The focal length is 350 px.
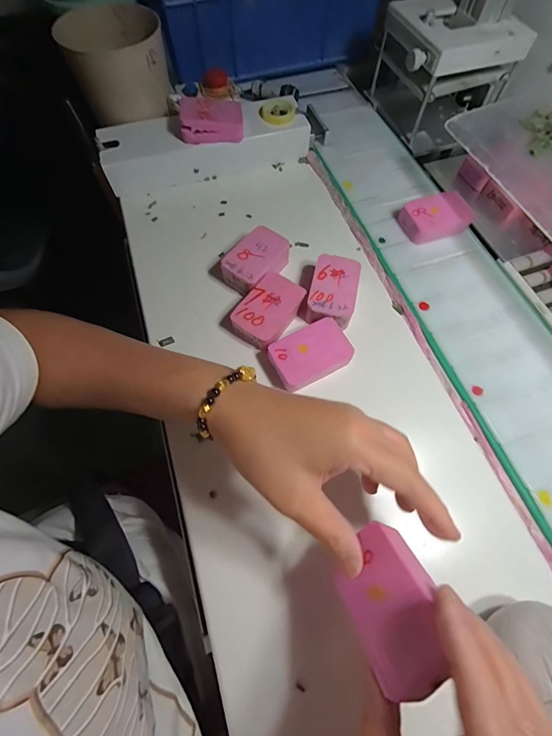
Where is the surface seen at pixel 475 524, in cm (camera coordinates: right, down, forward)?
(16.3, 12.5, 29.2)

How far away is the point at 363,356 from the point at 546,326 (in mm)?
189

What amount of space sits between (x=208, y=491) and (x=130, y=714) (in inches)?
4.98

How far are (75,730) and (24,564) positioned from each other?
7.7 centimetres

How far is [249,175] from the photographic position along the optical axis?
44.2 centimetres

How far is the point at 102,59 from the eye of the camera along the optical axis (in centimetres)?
34.0

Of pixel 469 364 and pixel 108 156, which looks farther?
pixel 108 156

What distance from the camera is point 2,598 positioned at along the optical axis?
178mm

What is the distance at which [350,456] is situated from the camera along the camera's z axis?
0.191 meters

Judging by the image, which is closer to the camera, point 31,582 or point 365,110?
point 31,582

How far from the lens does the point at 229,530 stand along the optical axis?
286mm

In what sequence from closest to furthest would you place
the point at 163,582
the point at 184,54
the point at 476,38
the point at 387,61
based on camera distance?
1. the point at 163,582
2. the point at 476,38
3. the point at 387,61
4. the point at 184,54

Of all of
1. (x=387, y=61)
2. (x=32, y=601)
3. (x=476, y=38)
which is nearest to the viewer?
(x=32, y=601)

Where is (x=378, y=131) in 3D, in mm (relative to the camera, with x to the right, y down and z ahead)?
(142, -330, 451)

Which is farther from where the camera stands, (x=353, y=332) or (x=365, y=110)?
(x=365, y=110)

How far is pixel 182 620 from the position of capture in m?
0.313

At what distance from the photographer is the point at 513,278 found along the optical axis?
37.3 cm

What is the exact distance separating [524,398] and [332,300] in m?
0.195

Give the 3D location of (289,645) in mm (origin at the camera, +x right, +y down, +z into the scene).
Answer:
(10, 190, 257)

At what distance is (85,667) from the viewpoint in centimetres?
18.9

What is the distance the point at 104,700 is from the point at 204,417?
0.145m

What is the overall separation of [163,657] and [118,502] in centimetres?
16.3

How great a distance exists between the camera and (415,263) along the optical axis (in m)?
0.373
